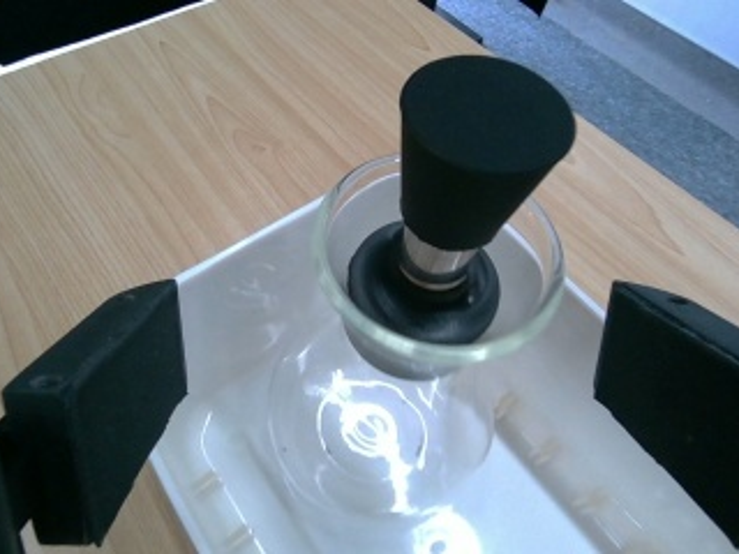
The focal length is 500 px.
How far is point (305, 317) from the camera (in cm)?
23.0
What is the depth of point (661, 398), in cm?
8.0
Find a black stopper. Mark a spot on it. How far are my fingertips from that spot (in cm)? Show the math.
Where the fingertips would meet: at (384, 315), depth ≈ 11.2 cm
Black stopper: at (488, 121), depth ≈ 7.2 cm
Forward = object depth − fingertip depth = 7.2 − 11.2 = -4.0 cm
Right of the fingertips ≈ 1.2 cm
Down from the fingertips ≈ -3.1 cm
Total distance = √(forward² + right² + down²) = √((-4.0)² + 1.2² + (-3.1)²) = 5.2 cm
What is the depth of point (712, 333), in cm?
7.3
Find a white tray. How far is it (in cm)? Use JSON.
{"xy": [569, 490], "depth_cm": 21.2}
